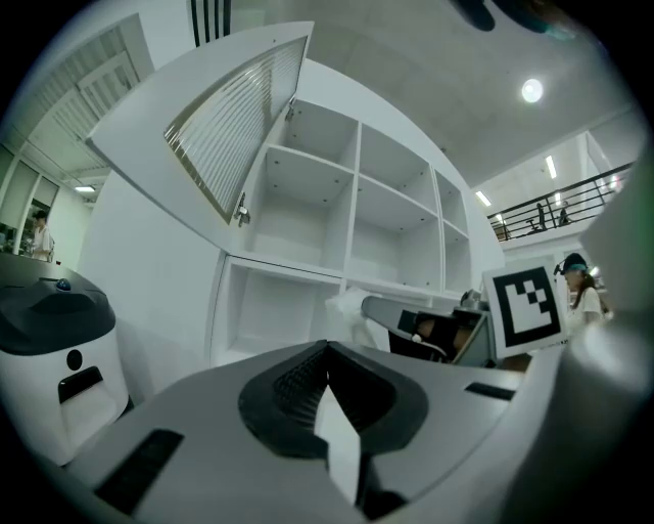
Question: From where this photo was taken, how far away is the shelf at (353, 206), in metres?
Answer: 0.418 m

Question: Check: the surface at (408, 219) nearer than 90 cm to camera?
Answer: yes

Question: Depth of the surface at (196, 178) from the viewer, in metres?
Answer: 0.136 m

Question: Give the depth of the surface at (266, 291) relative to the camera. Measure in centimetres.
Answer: 53.6 cm

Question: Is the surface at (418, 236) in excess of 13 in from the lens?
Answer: yes

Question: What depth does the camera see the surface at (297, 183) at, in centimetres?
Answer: 52.3 cm

